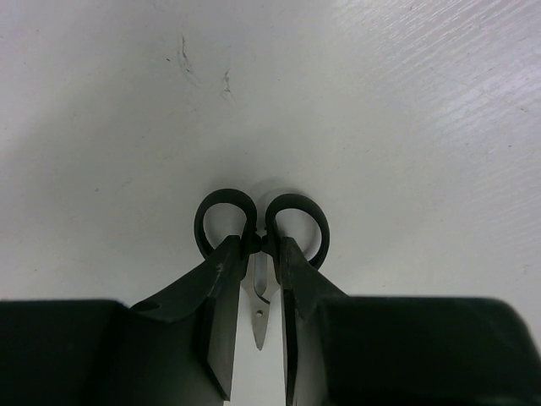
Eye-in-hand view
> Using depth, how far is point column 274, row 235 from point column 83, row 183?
My estimate is 9 centimeters.
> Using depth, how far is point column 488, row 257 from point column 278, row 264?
My estimate is 10 centimeters.
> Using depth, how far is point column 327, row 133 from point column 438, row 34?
My estimate is 5 centimeters.
